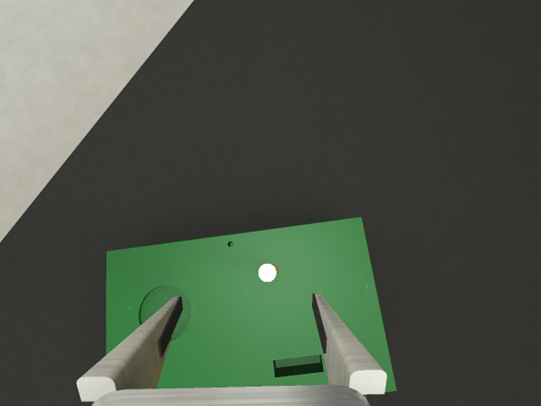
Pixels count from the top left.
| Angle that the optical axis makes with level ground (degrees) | 77 degrees |
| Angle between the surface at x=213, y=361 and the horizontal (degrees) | 0 degrees |
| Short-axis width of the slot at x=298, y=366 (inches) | 0.4 inches |
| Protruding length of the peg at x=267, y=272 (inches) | 1.7 inches |
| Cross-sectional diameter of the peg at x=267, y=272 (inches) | 0.4 inches |
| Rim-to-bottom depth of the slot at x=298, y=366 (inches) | 0.7 inches |
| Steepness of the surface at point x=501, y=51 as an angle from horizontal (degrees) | 0 degrees |
